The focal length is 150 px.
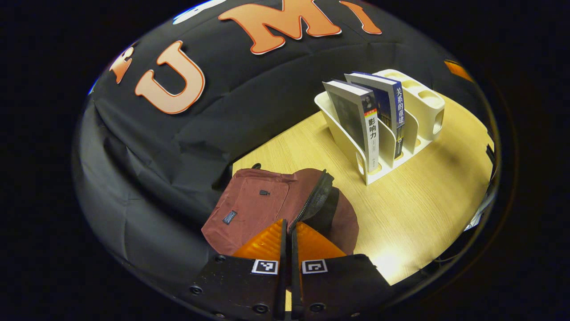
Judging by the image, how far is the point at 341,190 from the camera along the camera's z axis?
13.63 inches

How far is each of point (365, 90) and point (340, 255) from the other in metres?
0.257

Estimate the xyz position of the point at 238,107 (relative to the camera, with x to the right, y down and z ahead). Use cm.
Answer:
(-16.4, -23.0, 47.0)

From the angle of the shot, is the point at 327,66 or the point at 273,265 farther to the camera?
the point at 327,66

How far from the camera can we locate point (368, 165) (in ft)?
1.025

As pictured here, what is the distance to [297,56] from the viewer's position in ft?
1.158

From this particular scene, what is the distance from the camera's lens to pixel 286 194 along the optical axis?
341mm

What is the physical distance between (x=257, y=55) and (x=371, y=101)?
374mm

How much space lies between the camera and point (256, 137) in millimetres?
617

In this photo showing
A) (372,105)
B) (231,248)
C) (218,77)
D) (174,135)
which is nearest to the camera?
(372,105)

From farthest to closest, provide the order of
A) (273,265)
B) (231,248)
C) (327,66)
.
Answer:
(327,66)
(231,248)
(273,265)

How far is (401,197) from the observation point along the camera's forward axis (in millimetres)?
241

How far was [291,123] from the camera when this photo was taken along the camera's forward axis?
2.005ft

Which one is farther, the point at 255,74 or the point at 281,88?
the point at 281,88

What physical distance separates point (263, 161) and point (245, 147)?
13.0 cm

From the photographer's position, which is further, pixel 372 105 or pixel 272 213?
pixel 272 213

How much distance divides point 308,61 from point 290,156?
0.416 m

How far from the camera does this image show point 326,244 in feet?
0.295

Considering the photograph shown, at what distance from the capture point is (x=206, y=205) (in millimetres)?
551

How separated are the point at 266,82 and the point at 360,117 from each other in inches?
13.73

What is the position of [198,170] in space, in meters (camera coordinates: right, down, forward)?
(-0.410, 0.042, 0.598)

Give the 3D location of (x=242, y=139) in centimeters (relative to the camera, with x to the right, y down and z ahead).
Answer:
(-18.1, -11.8, 60.1)
